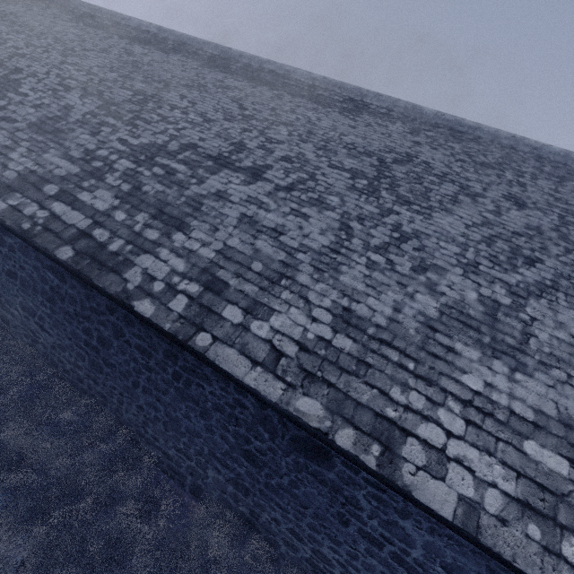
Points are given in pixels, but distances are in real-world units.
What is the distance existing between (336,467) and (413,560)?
1.50 meters

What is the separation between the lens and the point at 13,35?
10.4 m

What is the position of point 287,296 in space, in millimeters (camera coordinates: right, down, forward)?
(8, 161, 4898)

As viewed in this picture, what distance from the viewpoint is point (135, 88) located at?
8844 mm

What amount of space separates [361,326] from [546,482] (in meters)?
2.93

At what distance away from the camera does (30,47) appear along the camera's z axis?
9930 mm

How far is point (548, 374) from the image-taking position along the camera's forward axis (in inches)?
170

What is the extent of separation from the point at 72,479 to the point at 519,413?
261 inches

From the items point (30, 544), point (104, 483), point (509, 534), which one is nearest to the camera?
point (509, 534)

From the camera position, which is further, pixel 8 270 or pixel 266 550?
pixel 8 270

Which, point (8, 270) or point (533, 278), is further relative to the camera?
point (8, 270)

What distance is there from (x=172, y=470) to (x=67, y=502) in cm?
156

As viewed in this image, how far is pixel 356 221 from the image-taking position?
19.2 ft

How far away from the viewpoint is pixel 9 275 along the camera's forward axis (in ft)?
20.1

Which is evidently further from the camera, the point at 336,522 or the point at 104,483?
the point at 104,483

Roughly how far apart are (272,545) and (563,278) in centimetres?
690

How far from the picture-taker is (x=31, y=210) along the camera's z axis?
577cm

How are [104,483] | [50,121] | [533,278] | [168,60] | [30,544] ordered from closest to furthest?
1. [30,544]
2. [104,483]
3. [533,278]
4. [50,121]
5. [168,60]

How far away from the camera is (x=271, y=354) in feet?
14.3

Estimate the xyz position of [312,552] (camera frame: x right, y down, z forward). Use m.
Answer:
(0.39, 4.10, 4.42)

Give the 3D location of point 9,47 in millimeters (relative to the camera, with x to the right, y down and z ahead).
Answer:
(-9491, -8203, 9812)

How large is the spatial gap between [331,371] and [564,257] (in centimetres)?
516

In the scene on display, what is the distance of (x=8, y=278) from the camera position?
6168 mm
